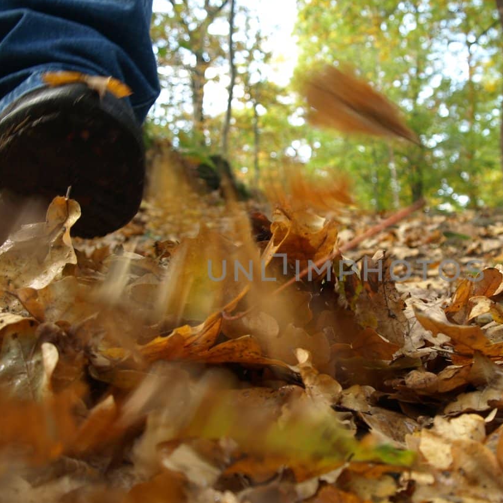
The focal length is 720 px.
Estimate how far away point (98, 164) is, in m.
0.537
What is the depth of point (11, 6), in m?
0.536
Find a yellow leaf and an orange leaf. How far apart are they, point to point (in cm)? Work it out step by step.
Yellow leaf: at (89, 80), depth ≈ 51.2 cm
Orange leaf: at (352, 105), depth ≈ 47.0 cm
Gap across the image ≈ 18.8 cm
Depth gap = 51.2 - 47.0 = 4.2 cm
Distance = sqrt(gap across the image^2 + depth gap^2) = sqrt(18.8^2 + 4.2^2) = 19.3 cm
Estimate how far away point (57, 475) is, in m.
0.287
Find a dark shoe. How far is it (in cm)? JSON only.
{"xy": [56, 165], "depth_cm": 52.7}
